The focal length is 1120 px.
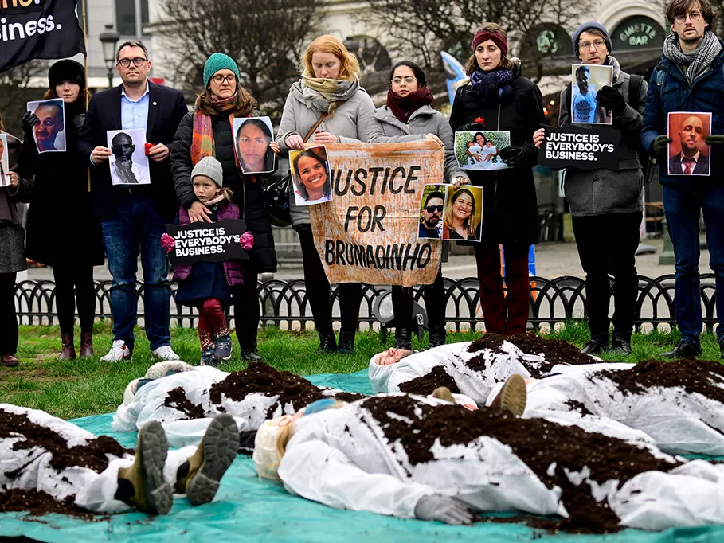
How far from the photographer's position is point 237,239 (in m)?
8.83

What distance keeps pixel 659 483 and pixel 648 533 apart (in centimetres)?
18

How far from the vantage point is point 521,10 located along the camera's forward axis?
29.7m

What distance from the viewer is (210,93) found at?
9041 millimetres

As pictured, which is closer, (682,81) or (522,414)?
(522,414)

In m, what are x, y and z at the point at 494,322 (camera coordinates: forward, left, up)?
(9.15, -1.08, -0.41)

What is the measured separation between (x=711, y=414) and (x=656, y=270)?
48.2 ft

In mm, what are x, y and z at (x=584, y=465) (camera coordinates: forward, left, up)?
(4135, -819, -715)

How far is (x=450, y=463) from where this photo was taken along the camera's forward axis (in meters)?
4.31

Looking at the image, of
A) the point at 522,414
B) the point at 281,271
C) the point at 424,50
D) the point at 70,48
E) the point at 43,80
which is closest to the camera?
the point at 522,414

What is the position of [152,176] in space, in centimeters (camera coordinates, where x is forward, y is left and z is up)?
(929, 173, 79)

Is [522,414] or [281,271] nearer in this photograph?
[522,414]

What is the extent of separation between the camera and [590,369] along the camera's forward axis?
5.51 meters

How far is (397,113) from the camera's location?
909 cm

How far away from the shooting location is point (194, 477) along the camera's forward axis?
4.51 meters

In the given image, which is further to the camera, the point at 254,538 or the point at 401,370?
the point at 401,370

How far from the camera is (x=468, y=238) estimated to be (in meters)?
8.77

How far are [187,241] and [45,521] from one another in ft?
15.0

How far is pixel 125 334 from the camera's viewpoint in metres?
9.61

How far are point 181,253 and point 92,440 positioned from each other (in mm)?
4064

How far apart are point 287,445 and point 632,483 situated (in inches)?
59.2

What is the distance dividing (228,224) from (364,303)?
13.9ft

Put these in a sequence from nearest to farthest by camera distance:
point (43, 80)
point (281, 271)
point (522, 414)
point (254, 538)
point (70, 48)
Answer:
point (254, 538) < point (522, 414) < point (70, 48) < point (281, 271) < point (43, 80)
